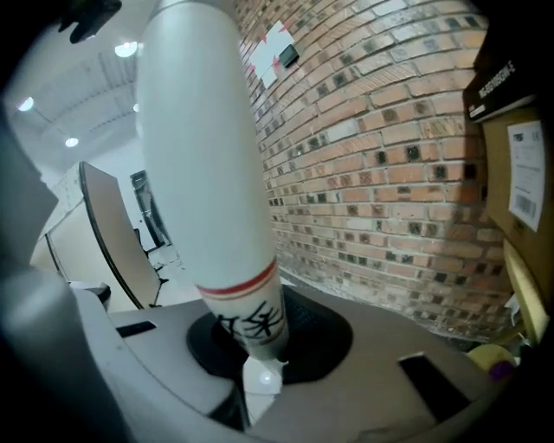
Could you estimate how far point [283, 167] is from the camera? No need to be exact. Around 67 cm.
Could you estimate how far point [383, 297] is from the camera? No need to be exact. Around 45 cm.
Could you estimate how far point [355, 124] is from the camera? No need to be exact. Around 32 cm.
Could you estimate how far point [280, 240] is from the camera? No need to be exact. Around 98 cm.
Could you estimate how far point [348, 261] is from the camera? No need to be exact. Around 56 cm.
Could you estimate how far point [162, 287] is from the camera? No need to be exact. Around 146 cm.
